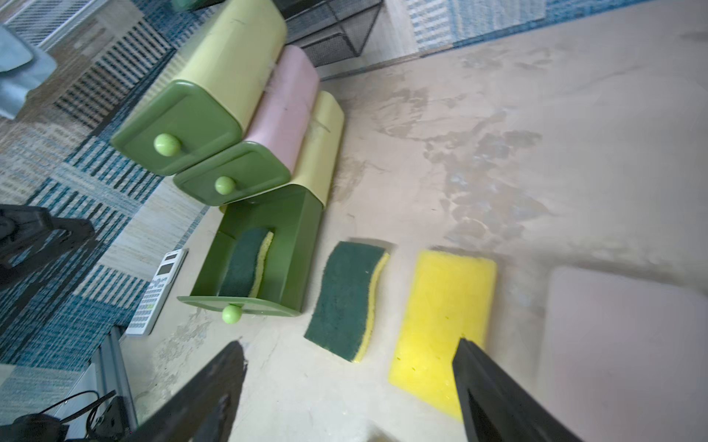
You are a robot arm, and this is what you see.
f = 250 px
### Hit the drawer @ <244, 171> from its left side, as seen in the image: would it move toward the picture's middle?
Yes

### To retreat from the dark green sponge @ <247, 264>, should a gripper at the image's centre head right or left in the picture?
Right

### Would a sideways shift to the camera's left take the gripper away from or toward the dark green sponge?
Toward

